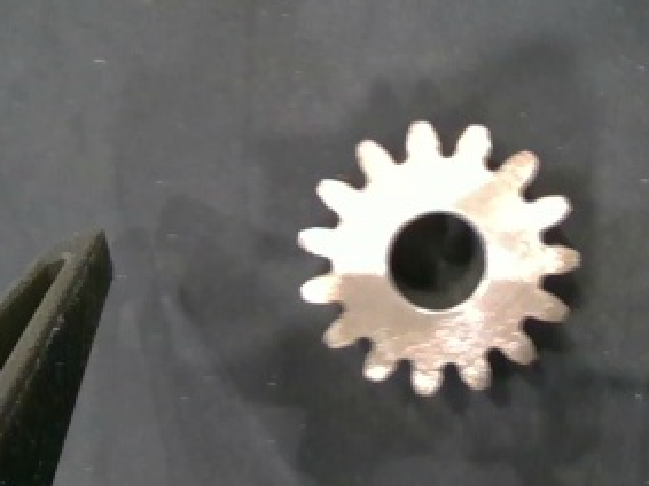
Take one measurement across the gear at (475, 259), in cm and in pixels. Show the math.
Actual span ≈ 3.8 cm
Edge pixels: (324, 259), (579, 259)
Apparent span = 579 − 324 = 255 px
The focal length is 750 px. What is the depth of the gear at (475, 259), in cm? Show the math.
Distance from the camera = focal length × actual span ÷ apparent span = 750 × 3.8 ÷ 255 = 11.2 cm
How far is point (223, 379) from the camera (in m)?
0.14
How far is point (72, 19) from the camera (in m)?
0.14
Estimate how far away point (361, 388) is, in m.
0.14
